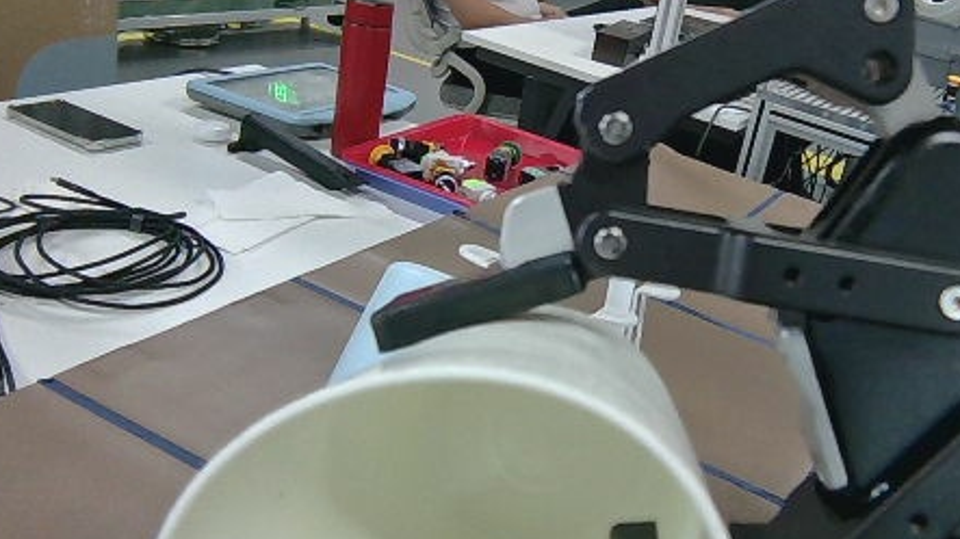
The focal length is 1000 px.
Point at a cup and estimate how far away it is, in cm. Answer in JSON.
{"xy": [412, 520], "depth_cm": 20.2}
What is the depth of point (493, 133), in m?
1.55
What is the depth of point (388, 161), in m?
1.33
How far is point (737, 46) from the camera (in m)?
0.17
